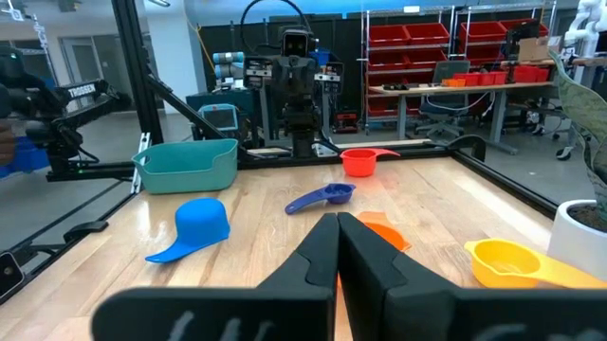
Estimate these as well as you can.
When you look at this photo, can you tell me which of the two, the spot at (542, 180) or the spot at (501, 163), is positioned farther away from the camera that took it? the spot at (501, 163)
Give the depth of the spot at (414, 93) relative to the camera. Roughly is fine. 3.0m
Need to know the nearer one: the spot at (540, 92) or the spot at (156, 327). the spot at (156, 327)
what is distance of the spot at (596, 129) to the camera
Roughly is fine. 0.3m
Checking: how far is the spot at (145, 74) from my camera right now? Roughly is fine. 0.7m
